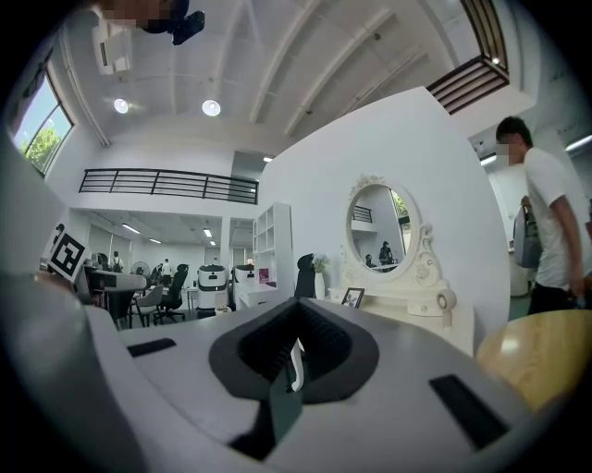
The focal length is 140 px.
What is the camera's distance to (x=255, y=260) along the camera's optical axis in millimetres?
2481

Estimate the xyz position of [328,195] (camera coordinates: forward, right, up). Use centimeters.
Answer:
(130.0, 30.0, 35.9)

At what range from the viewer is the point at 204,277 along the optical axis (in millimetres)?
2419

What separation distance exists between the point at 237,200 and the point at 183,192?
1.633 metres

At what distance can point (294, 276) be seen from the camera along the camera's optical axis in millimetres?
1823

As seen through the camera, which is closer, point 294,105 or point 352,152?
point 352,152

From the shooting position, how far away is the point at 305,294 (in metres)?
1.316

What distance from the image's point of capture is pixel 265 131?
16.339 ft

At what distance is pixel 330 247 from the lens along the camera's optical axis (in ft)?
4.120

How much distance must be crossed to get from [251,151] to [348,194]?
16.676 feet

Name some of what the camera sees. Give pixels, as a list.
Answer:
- window [39, 124]

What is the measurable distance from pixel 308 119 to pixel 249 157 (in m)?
2.713

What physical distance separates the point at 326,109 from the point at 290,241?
4.981 m

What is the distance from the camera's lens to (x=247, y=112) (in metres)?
4.081

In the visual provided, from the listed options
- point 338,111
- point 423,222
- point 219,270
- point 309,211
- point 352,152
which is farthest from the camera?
point 338,111

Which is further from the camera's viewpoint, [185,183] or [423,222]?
[185,183]

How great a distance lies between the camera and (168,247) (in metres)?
4.356

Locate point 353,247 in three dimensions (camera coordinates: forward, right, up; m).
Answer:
(1.012, 0.425, -0.109)
